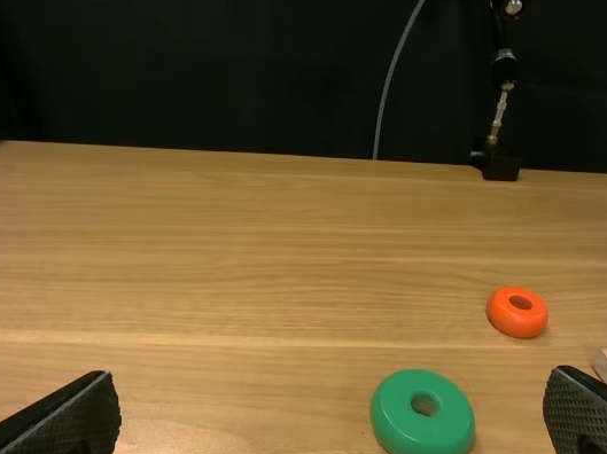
How far back from the lens is pixel (298, 212)? Report lengths in centimeters.
Answer:
Approximately 47.1cm.
From where this photo was taken, how far away is pixel (404, 318)? Report lengths in centimeters.
Answer:
Approximately 33.6cm.
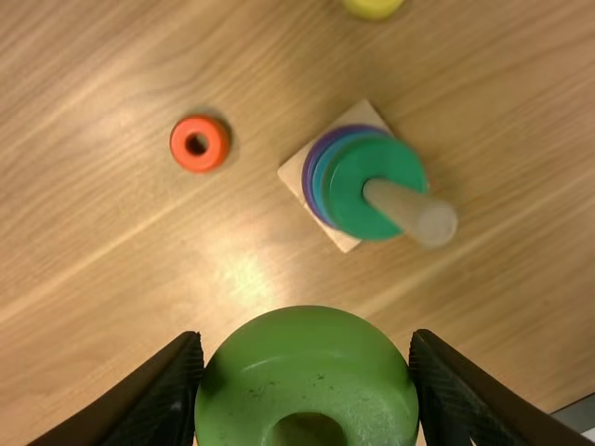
How far back from the lens is pixel (159, 323)? Report lengths in centimeters.
Answer:
Approximately 31.9cm.
From where this photo was taken, how far away is pixel (289, 209)? Report lengths in centimeters.
Answer:
Approximately 29.7cm.
